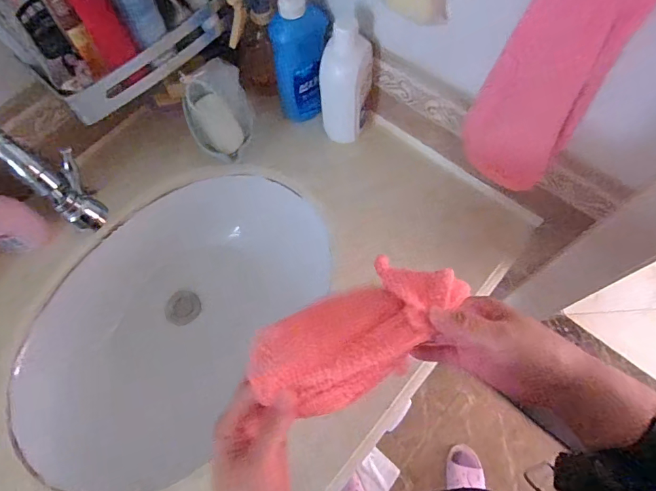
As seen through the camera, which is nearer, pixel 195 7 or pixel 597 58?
pixel 597 58

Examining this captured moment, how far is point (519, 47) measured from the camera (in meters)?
0.346

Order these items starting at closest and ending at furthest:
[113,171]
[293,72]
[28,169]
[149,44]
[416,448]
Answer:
[28,169] → [149,44] → [293,72] → [113,171] → [416,448]

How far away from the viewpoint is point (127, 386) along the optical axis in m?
0.648

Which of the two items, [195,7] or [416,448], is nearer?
[195,7]

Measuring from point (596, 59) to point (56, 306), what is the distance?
689 millimetres

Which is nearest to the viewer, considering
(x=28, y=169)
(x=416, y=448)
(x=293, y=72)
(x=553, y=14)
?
(x=553, y=14)

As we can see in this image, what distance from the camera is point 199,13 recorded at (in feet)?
1.695

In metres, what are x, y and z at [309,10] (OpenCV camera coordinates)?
(-0.023, -0.288, 0.508)

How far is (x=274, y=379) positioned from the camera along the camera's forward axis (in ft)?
1.012

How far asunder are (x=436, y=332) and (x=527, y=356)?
63mm

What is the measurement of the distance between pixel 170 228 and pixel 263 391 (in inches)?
17.66

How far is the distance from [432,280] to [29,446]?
1.870 ft

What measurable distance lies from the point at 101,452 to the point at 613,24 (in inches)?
30.19

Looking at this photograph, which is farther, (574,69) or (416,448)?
(416,448)

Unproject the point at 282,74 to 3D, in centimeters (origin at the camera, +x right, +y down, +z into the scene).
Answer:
(-6.2, -23.5, 56.8)

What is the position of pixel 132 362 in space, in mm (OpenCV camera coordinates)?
(-310, 186, 658)

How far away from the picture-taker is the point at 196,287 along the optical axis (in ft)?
2.318

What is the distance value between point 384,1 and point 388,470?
1115 mm

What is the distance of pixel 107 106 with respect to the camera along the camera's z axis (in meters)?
0.494

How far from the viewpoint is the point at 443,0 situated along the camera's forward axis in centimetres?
40.6

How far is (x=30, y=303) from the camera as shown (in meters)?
0.568

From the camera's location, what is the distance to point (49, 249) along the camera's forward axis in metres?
0.578
